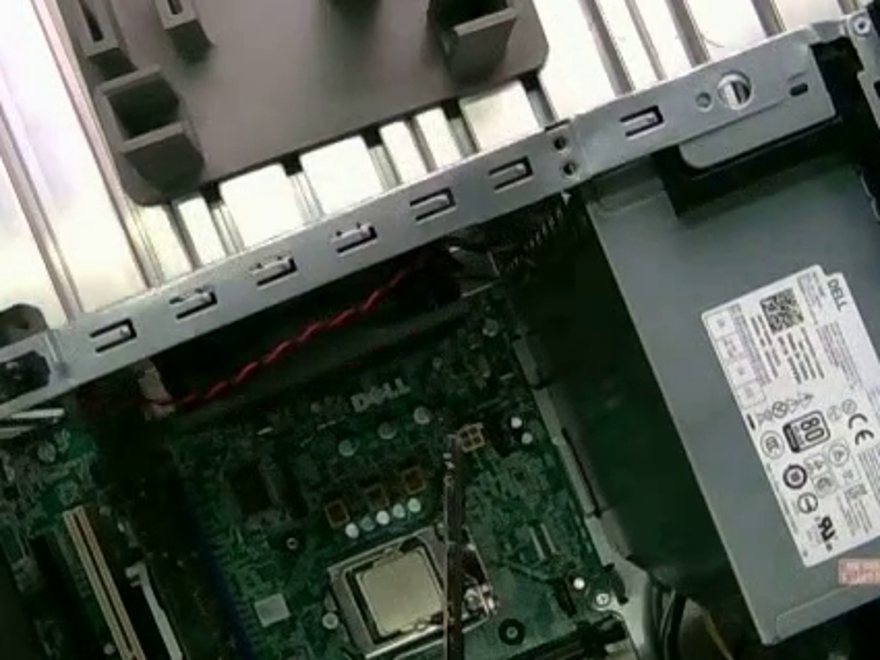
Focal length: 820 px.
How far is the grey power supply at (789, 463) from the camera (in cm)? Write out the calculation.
Physical size ≈ 12.0 cm
Endpoints: (682, 217), (853, 608)
Size in pixels = √((853 - 682)² + (608 - 217)²) = 427 px
Distance from the camera = focal length × physical size / size in pixels = 820 × 12.0 / 427 = 23.0 cm
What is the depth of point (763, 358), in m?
0.229
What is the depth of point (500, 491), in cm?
36.8
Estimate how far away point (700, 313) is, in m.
0.229
